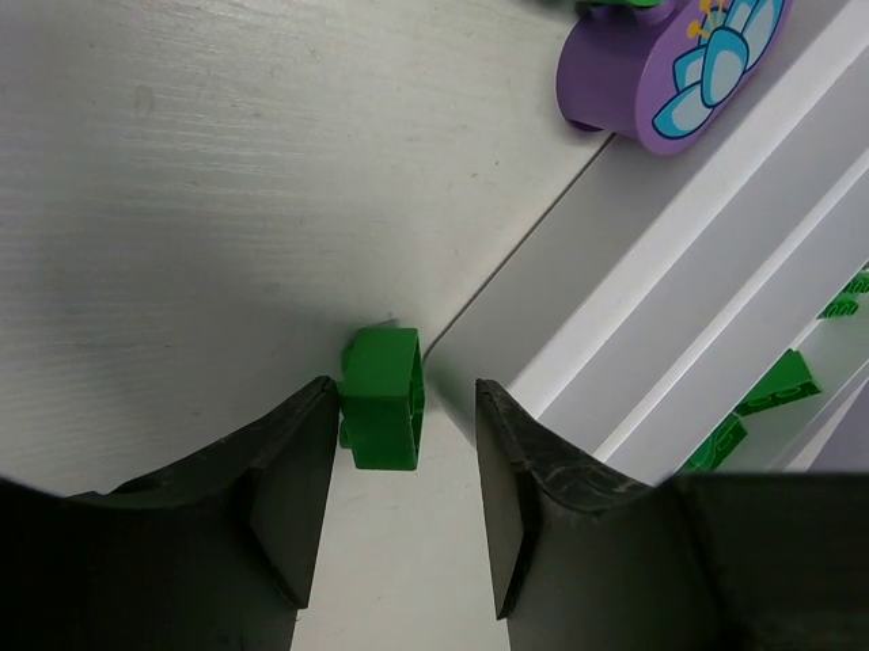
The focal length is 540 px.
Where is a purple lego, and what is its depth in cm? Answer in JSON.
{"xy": [646, 75], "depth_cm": 13.7}
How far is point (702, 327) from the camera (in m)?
0.217
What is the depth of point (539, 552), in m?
0.070
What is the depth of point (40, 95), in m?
0.102
